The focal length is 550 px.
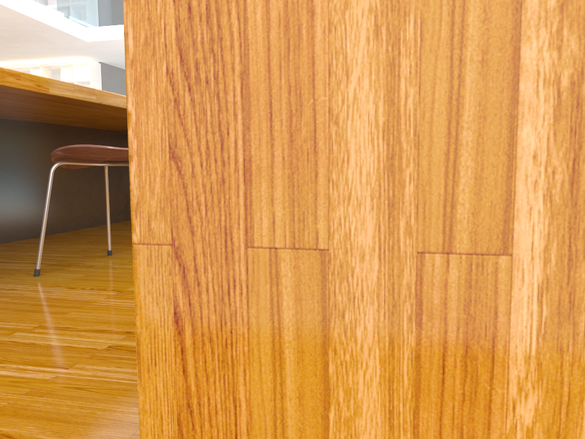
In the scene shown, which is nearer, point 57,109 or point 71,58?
point 57,109

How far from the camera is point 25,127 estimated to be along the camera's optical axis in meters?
2.57

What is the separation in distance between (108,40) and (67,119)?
6848 millimetres

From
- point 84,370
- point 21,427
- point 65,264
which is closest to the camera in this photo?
point 21,427

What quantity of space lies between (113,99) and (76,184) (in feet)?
3.65

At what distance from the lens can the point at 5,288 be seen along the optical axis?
5.01 ft

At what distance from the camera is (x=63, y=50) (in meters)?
9.39

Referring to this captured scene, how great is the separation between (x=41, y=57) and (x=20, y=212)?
862 centimetres

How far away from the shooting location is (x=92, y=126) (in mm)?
2934

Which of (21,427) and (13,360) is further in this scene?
(13,360)

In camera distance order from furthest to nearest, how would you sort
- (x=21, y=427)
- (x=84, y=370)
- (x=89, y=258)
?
(x=89, y=258), (x=84, y=370), (x=21, y=427)

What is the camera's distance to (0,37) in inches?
336

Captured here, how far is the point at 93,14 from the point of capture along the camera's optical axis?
28.8ft

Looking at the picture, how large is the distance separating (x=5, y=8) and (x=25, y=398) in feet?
26.2

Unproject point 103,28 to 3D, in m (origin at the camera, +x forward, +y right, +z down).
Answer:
(8.64, -2.98, -3.02)

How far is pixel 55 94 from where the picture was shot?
5.53 feet

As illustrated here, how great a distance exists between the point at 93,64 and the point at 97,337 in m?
10.2

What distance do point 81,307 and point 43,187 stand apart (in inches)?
63.3

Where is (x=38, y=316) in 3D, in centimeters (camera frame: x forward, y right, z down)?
(124, -58, 22)

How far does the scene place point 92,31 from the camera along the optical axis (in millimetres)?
8690

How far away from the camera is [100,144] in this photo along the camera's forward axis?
3169 millimetres

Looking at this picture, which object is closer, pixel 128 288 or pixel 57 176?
pixel 128 288

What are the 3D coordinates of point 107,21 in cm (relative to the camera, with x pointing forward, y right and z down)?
(874, -297, -315)
